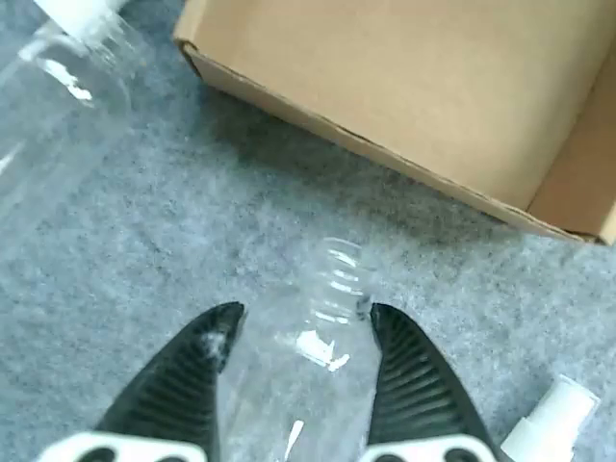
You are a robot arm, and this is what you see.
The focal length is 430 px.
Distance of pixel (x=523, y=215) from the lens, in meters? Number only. 0.143
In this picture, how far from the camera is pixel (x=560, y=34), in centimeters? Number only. 17.9
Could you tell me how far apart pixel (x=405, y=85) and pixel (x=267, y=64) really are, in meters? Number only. 0.055
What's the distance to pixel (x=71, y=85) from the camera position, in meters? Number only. 0.164
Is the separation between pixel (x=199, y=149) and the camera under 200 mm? yes
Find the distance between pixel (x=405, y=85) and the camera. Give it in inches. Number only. 6.8
